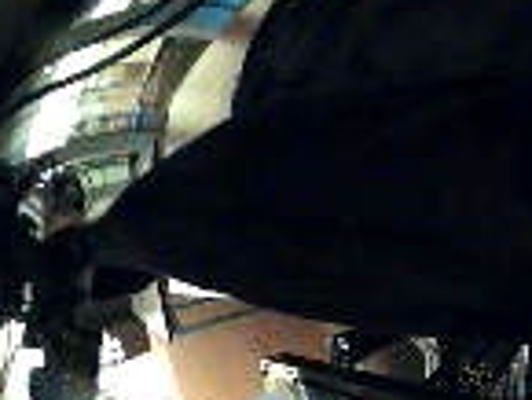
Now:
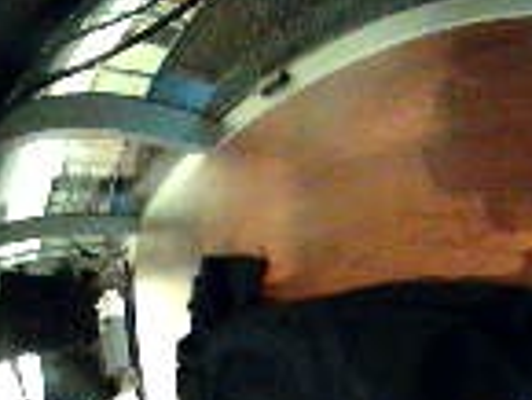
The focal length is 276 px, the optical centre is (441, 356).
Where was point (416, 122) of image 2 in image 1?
out of view
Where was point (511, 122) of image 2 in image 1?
out of view
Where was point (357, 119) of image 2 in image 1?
out of view
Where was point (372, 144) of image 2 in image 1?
out of view
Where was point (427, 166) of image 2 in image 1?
out of view
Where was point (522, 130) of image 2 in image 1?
out of view
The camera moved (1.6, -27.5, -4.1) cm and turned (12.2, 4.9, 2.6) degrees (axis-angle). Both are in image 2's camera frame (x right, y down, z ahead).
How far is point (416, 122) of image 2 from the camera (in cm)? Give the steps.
Match in image 1: out of view, so can't triangulate
Depth ≈ 17.9 cm
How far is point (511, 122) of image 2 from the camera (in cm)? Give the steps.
Match in image 1: out of view, so can't triangulate
Depth ≈ 15.7 cm
